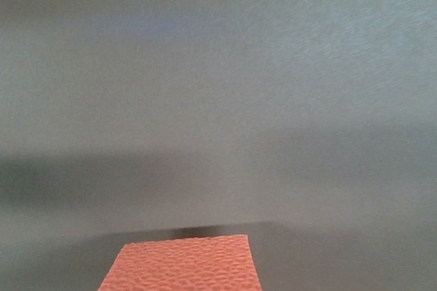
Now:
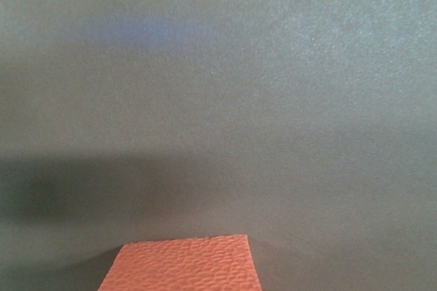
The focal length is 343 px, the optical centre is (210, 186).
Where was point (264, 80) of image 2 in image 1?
[222, 157]
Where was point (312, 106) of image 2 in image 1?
[260, 175]
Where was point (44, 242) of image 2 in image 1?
[56, 276]
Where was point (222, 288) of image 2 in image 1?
moved
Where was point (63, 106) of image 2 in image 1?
[70, 176]
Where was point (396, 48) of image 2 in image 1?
[323, 133]
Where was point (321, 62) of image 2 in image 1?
[265, 143]
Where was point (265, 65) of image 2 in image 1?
[222, 146]
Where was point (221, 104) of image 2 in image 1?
[189, 174]
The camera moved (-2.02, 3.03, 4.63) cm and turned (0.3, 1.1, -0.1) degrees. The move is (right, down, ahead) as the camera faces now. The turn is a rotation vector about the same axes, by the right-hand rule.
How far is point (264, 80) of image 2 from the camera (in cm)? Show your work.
Match in image 1: (222, 157)
Lens distortion: small
Corrected for the turn = (222, 157) rotated by (-0.3, -1.1, 0.1) degrees = (215, 159)
Disparity in y = 159 - 80 = 79 px
Pixels from centre = 159 - 186 = -27 px
Depth = (focal length * move down - pixels from centre * move ahead) / disparity = (343 * 3.03 - (-27) * 4.63) / 79 = (1039.29 - (-125.01)) / 79 = 1164.3 / 79 = 14.7 cm
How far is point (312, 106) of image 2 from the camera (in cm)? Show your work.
Match in image 1: (260, 175)
Lens distortion: small
Corrected for the turn = (260, 175) rotated by (-0.3, -1.1, 0.1) degrees = (253, 177)
Disparity in y = 177 - 106 = 71 px
Pixels from centre = 177 - 186 = -9 px
Depth = (focal length * move down - pixels from centre * move ahead) / disparity = (343 * 3.03 - (-9) * 4.63) / 71 = (1039.29 - (-41.67)) / 71 = 1080.96 / 71 = 15.2 cm
